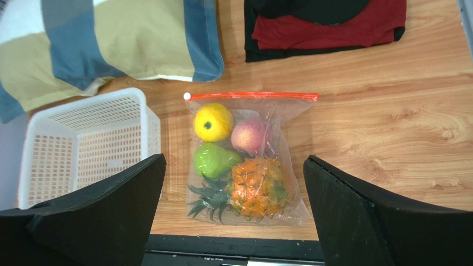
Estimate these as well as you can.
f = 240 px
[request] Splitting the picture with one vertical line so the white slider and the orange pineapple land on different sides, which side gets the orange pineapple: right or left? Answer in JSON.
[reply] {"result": "right"}
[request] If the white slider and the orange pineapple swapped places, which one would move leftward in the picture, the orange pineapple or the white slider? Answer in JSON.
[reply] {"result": "the orange pineapple"}
